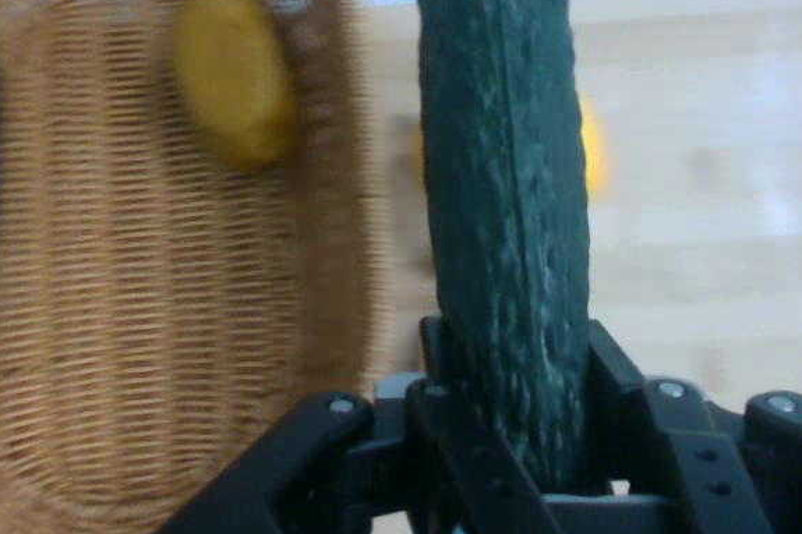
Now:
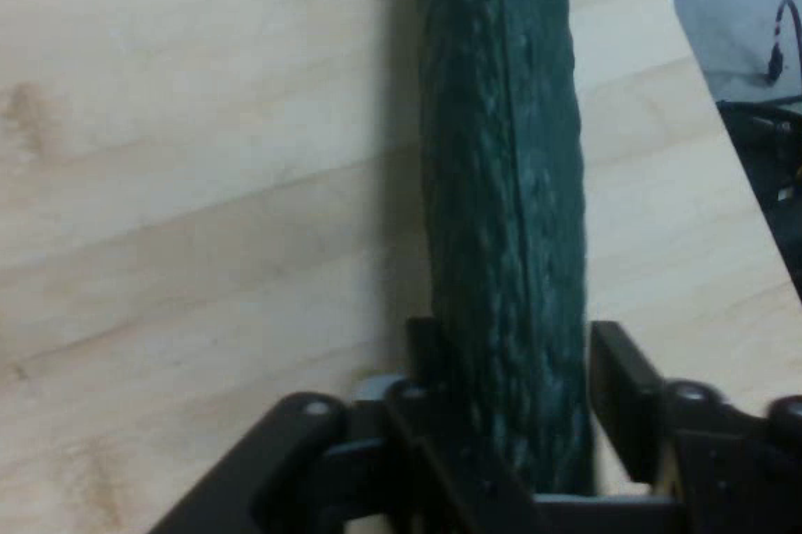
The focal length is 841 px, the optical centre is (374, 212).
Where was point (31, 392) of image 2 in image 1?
[690, 302]
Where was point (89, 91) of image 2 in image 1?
[741, 151]
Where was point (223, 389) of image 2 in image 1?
[792, 329]
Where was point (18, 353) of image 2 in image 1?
[686, 281]
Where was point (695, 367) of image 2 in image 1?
out of view
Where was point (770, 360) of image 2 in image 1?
out of view
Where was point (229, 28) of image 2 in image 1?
out of view
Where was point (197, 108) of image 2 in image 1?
[800, 172]
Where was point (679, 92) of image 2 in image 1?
out of view
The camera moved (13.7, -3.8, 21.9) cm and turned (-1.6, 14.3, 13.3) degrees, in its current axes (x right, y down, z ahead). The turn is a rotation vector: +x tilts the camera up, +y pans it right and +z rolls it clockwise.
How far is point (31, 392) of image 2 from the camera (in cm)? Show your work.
In image 1: (690, 302)
Lens distortion: small
With the camera's turn undone = (690, 302) rotated by (1.6, -14.3, -13.3) degrees = (477, 227)
Disparity in x = 477 - 31 = 446 px
Pixels from centre = 477 - 374 = 103 px
Depth = (focal length × move right - pixels from centre × move ahead) / disparity = (841 × 13.7 - 103 × 21.9) / 446 = (11521.7 - 2255.7) / 446 = 9266 / 446 = 20.8 cm
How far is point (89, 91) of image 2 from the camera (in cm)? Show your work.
In image 1: (741, 151)
Lens distortion: small
With the camera's turn undone = (741, 151) rotated by (1.6, -14.3, -13.3) degrees = (490, 78)
Disparity in x = 490 - 89 = 401 px
Pixels from centre = 490 - 374 = 116 px
Depth = (focal length × move right - pixels from centre × move ahead) / disparity = (841 × 13.7 - 116 × 21.9) / 401 = (11521.7 - 2540.4) / 401 = 8981.3 / 401 = 22.4 cm
